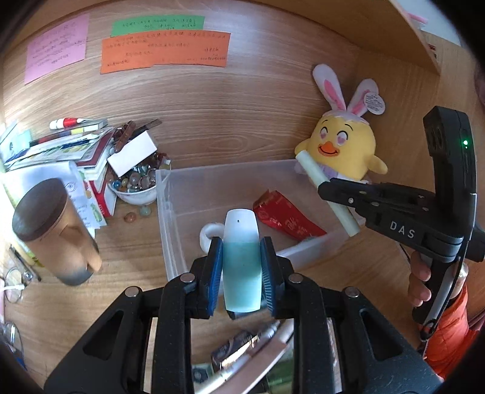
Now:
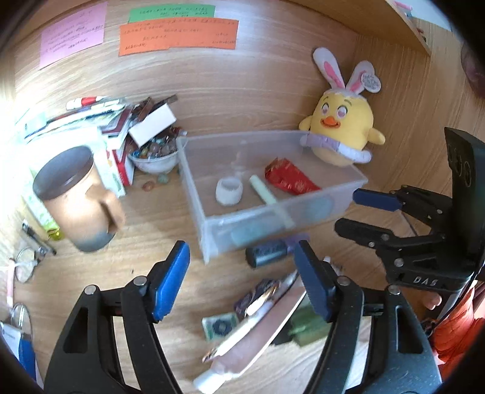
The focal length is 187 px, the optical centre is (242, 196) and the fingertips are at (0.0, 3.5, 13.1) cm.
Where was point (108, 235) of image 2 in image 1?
[87, 272]
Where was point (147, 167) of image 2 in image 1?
[127, 199]
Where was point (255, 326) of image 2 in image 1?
[230, 379]
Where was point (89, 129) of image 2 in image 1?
[62, 163]
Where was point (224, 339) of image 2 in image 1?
[200, 386]
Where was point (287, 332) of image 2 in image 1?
[263, 385]
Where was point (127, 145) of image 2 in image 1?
[108, 173]
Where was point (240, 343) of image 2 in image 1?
[214, 392]
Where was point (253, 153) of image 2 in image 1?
[241, 186]
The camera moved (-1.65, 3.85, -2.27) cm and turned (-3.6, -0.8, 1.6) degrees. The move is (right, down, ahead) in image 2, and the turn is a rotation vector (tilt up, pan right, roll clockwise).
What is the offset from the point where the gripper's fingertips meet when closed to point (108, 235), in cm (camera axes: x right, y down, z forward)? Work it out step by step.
Match in image 1: (87, 272)
Lens distortion: too large to triangulate
Depth by eye ≈ 18.7 cm
Right of the camera ≈ -17.0 cm
Down from the camera ≈ 5.0 cm
Offset = (right, down, depth) − fingertips = (-17.0, 5.0, 18.7) − (0.0, 3.5, 13.1) = (-17.0, 1.5, 5.6) cm
Between the fingers? no
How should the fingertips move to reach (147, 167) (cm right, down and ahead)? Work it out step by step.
Match in image 1: (127, 199)
Lens distortion: too large to triangulate
Depth by eye ≈ 26.4 cm
Right of the camera ≈ -14.9 cm
Down from the camera ≈ -4.5 cm
Offset = (right, down, depth) − fingertips = (-14.9, -4.5, 26.4) − (0.0, 3.5, 13.1) = (-14.9, -8.0, 13.3) cm
Between the fingers? no
